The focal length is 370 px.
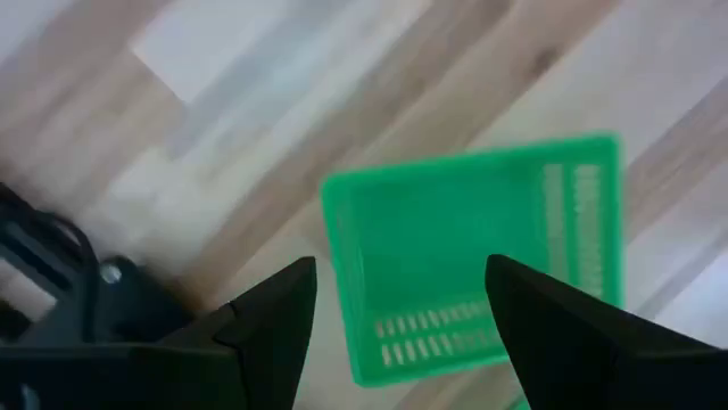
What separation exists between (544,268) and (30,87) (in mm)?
328

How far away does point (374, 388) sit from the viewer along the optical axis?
25.6cm

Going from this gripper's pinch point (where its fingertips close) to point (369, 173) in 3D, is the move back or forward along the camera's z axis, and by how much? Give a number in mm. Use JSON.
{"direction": "forward", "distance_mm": 114}

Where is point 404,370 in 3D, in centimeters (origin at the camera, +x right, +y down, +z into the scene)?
(2.0, 8.7, 19.8)

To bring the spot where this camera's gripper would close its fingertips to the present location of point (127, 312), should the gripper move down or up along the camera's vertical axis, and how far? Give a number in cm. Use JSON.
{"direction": "down", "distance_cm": 3.8}

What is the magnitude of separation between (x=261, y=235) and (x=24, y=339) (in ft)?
0.424

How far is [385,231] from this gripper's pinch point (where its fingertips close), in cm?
12.7

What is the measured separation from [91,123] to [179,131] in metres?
0.047

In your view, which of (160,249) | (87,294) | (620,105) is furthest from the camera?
(620,105)

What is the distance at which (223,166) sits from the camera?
21.7cm

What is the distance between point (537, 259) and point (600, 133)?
94mm

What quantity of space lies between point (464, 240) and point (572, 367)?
178 mm

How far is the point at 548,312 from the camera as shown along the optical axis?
0.075 metres

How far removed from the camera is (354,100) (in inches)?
8.75

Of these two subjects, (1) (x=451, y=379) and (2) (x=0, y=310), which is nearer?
(2) (x=0, y=310)

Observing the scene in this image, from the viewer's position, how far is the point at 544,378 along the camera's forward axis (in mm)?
77

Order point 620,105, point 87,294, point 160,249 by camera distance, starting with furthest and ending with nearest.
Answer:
1. point 620,105
2. point 160,249
3. point 87,294

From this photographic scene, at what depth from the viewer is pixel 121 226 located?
214 mm

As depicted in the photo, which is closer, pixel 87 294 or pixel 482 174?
pixel 87 294

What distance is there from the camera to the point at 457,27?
0.223 metres

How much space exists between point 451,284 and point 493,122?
0.109 meters

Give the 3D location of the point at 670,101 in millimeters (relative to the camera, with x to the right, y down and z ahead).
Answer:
(207, -73, 250)

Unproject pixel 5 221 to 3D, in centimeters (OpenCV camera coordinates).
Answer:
(-18.9, 0.7, 19.0)

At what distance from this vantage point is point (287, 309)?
7.9 cm

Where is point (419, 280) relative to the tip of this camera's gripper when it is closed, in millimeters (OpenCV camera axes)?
(24, 28, 134)

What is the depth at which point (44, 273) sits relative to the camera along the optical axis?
0.193m
